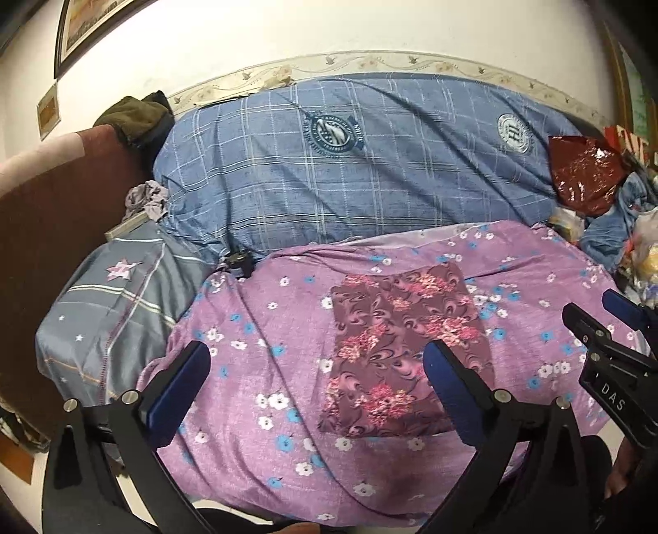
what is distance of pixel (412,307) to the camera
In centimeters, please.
36.4
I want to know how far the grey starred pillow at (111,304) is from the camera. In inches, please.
14.3
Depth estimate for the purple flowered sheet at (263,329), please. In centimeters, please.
41.0
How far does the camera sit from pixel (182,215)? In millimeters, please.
612
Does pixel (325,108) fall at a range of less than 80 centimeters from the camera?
Yes
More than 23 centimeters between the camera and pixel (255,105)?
Yes
